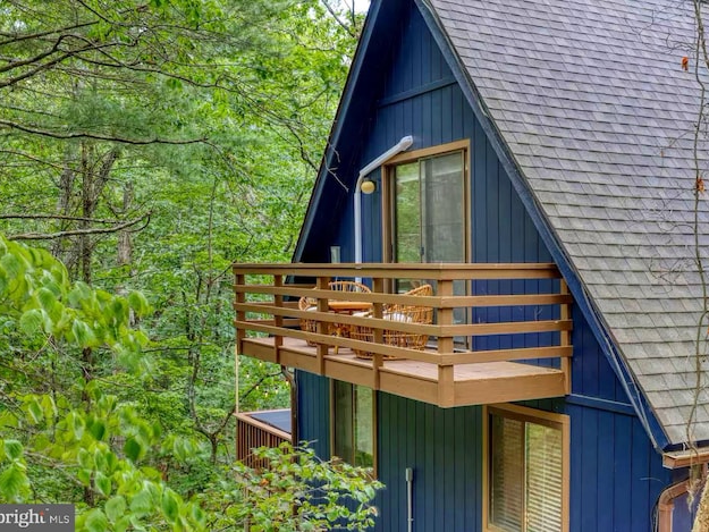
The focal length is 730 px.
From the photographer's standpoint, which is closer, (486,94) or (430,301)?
(430,301)

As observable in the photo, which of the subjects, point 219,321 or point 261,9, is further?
point 219,321

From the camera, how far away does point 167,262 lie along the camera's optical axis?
1417cm

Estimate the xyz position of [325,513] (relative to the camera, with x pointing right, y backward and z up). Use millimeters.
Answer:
(-250, -6167, -2099)

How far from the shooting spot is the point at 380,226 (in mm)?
8337

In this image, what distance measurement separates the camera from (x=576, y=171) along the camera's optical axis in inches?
241

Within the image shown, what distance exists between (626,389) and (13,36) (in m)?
5.51

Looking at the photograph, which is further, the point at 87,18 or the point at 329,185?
the point at 329,185

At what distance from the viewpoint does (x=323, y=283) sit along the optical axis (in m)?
6.91

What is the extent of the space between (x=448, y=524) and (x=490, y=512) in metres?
0.63

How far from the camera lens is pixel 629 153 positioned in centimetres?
657

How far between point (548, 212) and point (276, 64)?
136 inches

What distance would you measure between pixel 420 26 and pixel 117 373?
8124 mm

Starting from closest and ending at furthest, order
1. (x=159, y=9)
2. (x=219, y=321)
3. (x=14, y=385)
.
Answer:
(x=14, y=385) → (x=159, y=9) → (x=219, y=321)

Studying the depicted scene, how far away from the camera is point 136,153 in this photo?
728cm

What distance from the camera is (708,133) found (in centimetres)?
670

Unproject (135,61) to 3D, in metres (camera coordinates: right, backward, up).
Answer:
(-1.93, -6.38, 1.80)

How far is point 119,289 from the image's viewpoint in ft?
41.8

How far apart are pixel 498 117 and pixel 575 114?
3.33ft

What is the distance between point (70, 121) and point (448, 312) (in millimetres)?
3855

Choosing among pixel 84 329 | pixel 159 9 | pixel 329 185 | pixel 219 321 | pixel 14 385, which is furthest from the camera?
pixel 219 321

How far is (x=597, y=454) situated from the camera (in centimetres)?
539

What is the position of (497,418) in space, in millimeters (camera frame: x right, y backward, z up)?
(1257, -6396, -1337)
